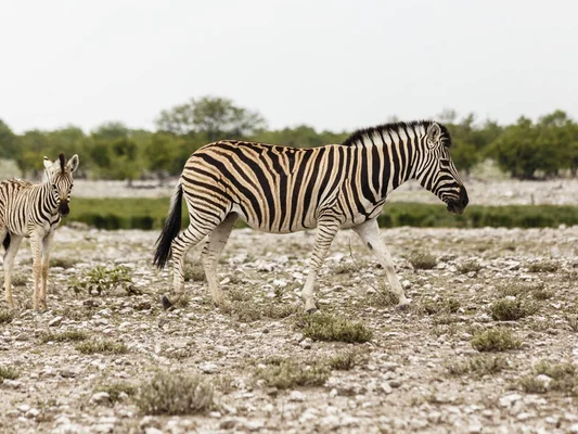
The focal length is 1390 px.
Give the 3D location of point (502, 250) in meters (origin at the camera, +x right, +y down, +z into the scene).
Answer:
(7.01, 1.08, 45.58)

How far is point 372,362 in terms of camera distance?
16.5m

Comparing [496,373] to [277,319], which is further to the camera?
[277,319]

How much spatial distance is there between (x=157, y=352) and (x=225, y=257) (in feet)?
77.9

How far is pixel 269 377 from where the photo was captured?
49.2 ft

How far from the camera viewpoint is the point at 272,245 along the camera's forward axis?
171ft

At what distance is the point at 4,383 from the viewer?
15.4 m

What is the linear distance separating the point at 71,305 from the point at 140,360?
8087 millimetres

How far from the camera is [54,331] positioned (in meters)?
20.5

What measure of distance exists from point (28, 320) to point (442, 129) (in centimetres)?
757

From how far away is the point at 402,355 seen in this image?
17237mm

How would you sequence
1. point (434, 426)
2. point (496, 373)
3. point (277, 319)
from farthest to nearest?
point (277, 319), point (496, 373), point (434, 426)

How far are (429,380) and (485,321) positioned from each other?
20.0 ft

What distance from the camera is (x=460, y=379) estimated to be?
15.2 metres

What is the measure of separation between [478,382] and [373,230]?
344 inches

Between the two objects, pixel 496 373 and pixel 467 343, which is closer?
pixel 496 373

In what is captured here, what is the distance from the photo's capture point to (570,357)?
54.4 feet

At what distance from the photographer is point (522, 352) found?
17.3 metres

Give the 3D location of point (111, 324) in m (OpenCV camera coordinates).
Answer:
(-2.77, 1.68, 21.65)

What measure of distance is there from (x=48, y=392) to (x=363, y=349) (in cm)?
445

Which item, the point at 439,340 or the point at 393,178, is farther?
the point at 393,178

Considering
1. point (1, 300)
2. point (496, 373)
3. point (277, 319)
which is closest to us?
point (496, 373)

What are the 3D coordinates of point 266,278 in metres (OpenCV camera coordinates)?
(-0.52, 1.39, 31.51)
